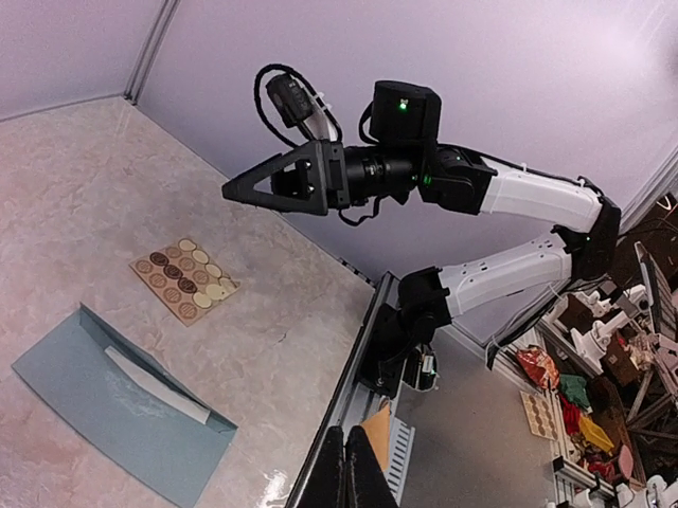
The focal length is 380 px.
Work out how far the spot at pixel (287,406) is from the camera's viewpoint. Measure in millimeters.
420
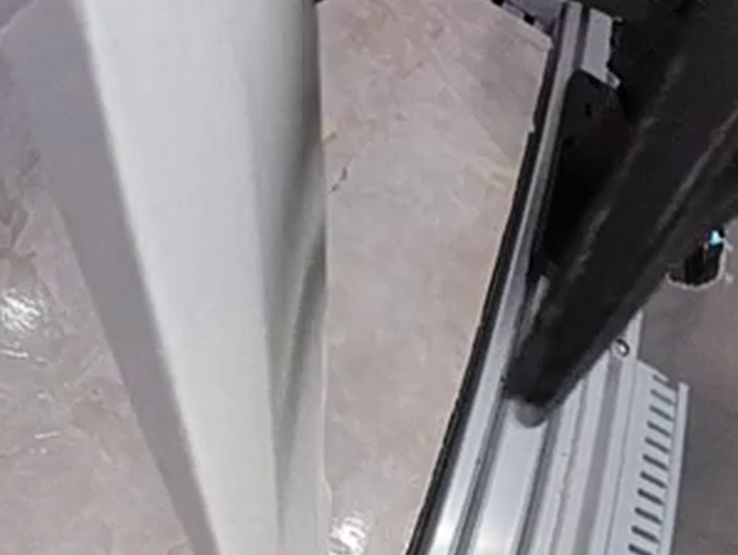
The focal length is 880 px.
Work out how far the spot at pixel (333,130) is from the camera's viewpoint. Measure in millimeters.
478
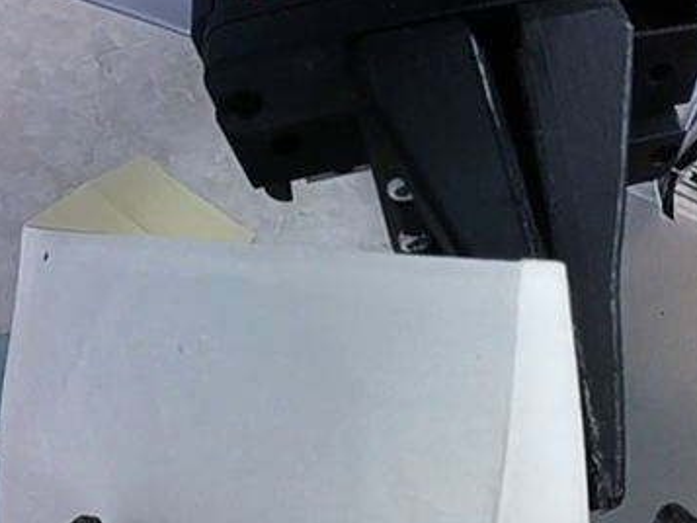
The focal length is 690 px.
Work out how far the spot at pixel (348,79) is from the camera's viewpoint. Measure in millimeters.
115
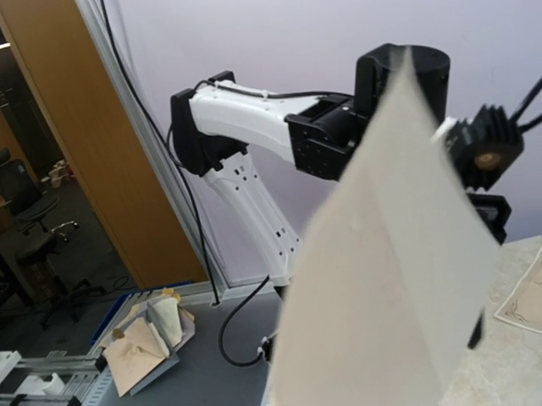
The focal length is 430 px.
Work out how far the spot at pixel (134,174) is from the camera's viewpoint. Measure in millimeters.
1594
